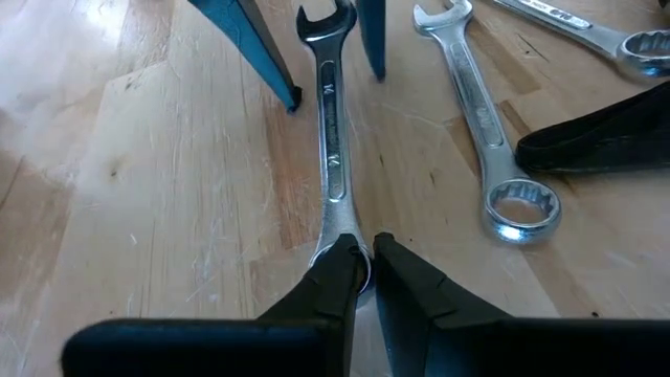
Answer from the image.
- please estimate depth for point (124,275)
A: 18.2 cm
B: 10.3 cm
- B: 10.3 cm
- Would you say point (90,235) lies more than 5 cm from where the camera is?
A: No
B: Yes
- B: Yes
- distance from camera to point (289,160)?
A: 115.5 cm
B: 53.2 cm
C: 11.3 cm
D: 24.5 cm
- C: 11.3 cm
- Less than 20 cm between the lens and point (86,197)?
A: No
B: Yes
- B: Yes
